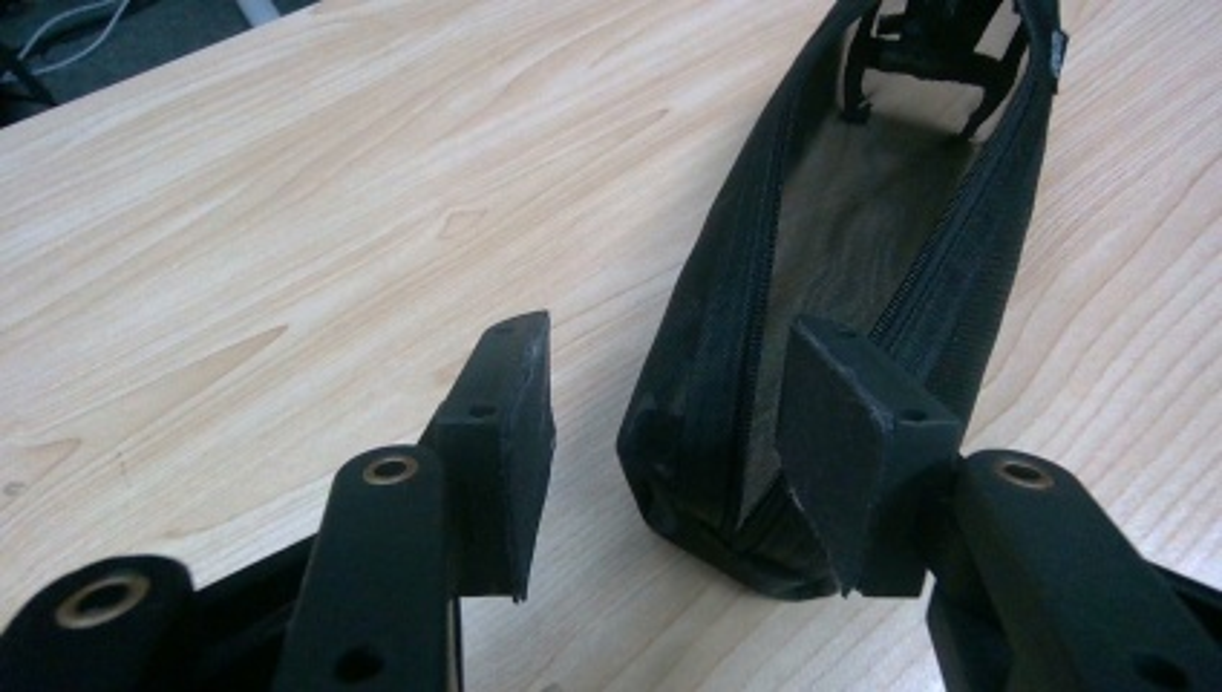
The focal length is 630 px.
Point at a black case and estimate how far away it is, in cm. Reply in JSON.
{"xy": [828, 246], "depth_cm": 22.5}
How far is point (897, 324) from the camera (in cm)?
12.5
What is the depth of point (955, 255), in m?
0.13
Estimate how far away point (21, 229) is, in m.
0.26
